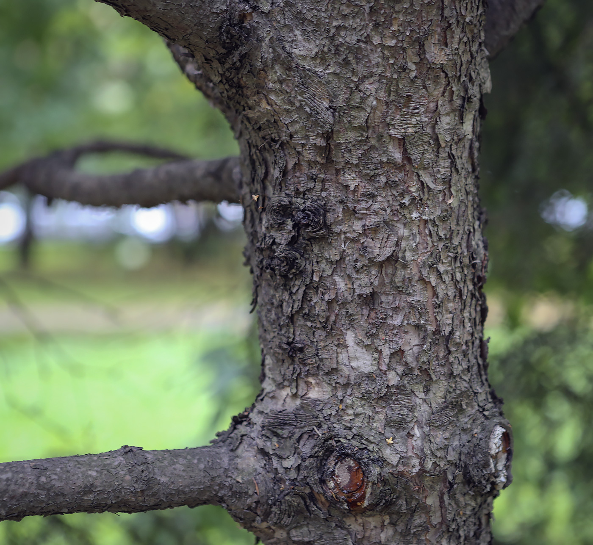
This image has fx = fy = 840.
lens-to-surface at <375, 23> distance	0.80 m.
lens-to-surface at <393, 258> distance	0.83 m.
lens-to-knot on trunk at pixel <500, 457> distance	0.84 m.
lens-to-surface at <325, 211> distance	0.83 m.
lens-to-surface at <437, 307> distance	0.84 m.
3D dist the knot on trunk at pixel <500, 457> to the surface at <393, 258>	0.23 m.
